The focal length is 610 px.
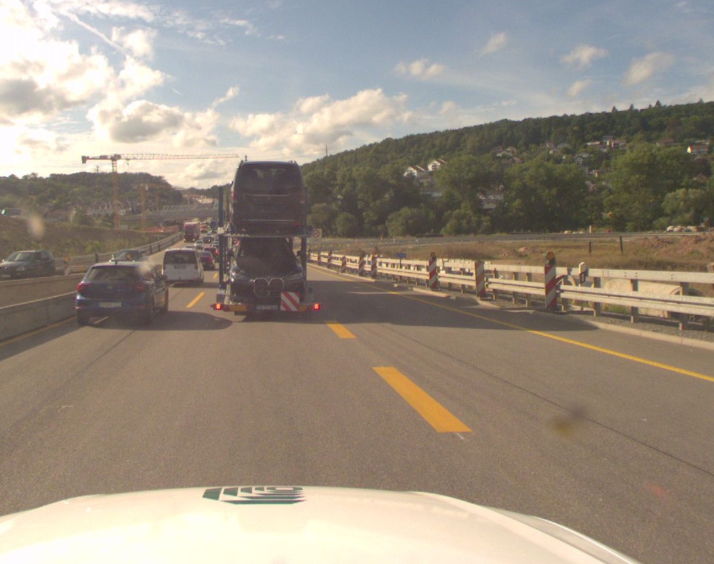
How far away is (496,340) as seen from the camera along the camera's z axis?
446 inches

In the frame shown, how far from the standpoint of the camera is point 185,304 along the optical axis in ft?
61.4

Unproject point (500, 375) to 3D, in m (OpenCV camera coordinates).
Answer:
(1.68, 1.13, 8.10)

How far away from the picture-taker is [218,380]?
734cm

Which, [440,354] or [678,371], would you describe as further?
[440,354]

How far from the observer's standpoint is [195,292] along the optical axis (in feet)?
78.0

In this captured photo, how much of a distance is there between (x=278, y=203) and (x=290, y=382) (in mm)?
7740

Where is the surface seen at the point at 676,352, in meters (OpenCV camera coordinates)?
(4.66, 1.02, 10.34)

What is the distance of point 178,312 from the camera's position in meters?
16.2

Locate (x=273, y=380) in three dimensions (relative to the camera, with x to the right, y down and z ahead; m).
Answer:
(-1.07, 1.18, 7.41)

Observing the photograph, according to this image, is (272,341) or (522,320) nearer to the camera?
(272,341)

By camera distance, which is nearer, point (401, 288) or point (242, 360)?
point (242, 360)

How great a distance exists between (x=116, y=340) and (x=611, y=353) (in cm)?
817

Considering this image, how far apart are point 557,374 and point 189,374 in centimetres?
466

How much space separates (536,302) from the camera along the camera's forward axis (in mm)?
19072

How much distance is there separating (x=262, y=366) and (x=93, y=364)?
2.47 meters

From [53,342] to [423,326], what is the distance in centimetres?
739

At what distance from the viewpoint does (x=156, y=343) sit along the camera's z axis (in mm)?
10435

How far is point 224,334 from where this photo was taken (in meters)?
11.8

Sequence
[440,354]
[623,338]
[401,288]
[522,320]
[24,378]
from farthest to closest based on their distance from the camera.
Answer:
[401,288]
[522,320]
[623,338]
[440,354]
[24,378]

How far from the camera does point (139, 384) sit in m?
7.00

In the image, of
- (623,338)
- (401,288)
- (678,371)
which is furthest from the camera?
(401,288)

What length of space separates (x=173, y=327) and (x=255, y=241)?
384 cm
